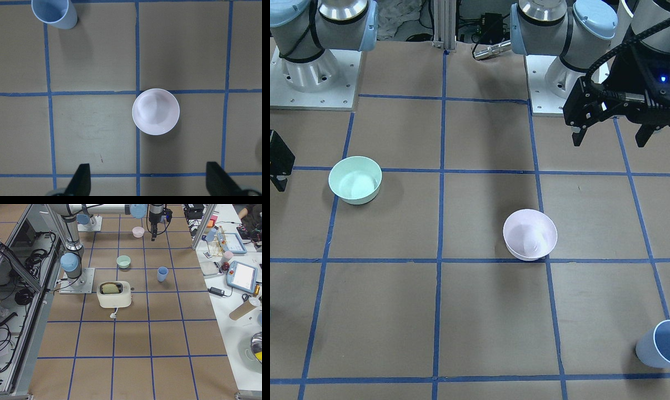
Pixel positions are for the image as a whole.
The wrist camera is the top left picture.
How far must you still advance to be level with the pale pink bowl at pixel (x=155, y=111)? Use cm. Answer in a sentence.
Moving straight along its axis, the tool tip reaches the level of the pale pink bowl at pixel (x=155, y=111) after 35.7 cm.
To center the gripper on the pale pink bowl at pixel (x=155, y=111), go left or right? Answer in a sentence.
In this image, the pale pink bowl at pixel (x=155, y=111) sits on the gripper's right.
